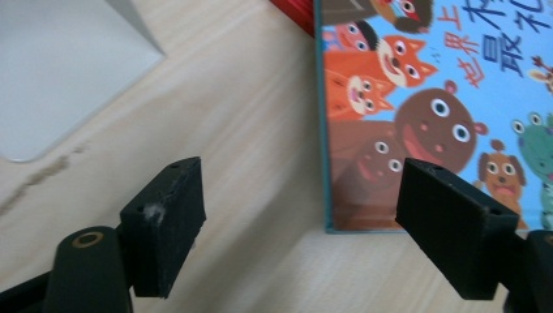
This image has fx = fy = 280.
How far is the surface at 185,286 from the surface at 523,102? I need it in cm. 19.9
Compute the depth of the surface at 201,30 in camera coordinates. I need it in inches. 6.3
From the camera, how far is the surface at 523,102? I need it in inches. 6.0
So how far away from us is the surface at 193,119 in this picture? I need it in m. 0.147
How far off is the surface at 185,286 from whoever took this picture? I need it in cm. 12.8
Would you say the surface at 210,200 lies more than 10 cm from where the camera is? yes
